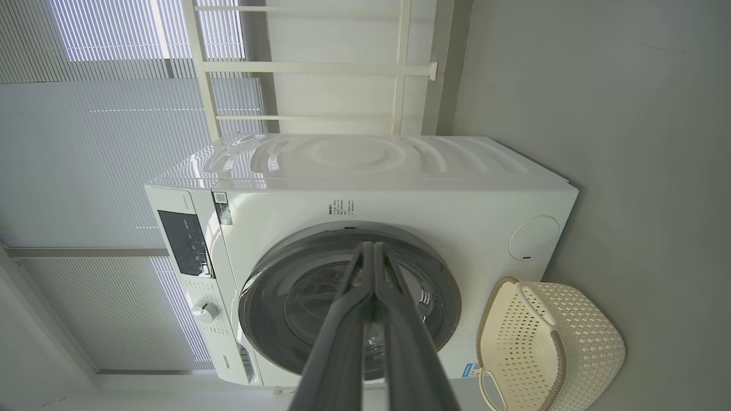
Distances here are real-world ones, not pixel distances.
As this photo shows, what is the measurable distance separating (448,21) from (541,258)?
2.990 ft

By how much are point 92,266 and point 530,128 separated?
219.9cm

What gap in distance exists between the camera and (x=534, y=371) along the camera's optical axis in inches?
23.59

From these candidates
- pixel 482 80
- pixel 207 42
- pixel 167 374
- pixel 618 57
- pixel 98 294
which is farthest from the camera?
pixel 167 374

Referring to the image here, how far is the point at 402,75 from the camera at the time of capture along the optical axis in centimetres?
105.4

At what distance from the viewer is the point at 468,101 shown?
3.359ft

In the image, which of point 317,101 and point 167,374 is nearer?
point 317,101

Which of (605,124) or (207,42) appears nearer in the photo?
(605,124)

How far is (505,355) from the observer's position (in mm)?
631

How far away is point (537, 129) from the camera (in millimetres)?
648

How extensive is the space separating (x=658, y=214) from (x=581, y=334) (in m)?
0.205

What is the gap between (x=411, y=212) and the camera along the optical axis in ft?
1.617

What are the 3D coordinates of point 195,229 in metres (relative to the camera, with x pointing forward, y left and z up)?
(0.503, 0.304, -0.045)

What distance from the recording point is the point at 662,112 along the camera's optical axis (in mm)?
366

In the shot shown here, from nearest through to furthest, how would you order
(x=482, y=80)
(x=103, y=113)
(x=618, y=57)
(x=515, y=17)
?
(x=618, y=57) → (x=515, y=17) → (x=482, y=80) → (x=103, y=113)

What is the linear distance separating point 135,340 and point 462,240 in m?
2.220

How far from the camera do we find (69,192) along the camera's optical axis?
4.588 ft

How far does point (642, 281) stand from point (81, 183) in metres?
2.124

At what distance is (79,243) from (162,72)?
1.098 meters

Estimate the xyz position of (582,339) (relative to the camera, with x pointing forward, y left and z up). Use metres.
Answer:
(0.404, -0.324, -0.201)

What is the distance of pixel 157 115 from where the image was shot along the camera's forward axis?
4.233 ft

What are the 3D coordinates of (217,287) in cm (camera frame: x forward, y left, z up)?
(56.6, 29.7, -16.9)

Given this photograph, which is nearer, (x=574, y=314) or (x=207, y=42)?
(x=574, y=314)
